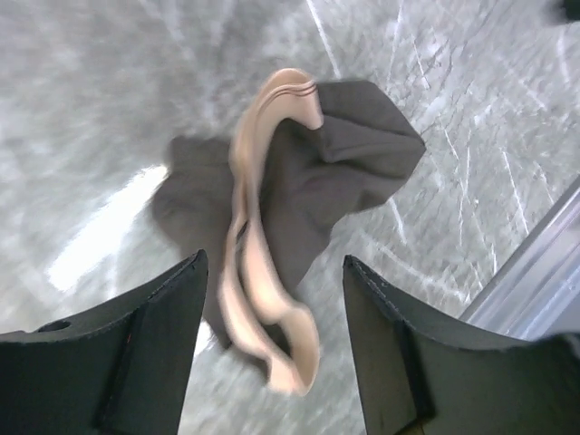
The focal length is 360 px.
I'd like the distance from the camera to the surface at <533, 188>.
35.7 centimetres
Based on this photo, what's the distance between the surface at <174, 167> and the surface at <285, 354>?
19.0 centimetres
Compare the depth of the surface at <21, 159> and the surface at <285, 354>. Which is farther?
The surface at <285, 354>
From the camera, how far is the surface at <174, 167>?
28.0 centimetres
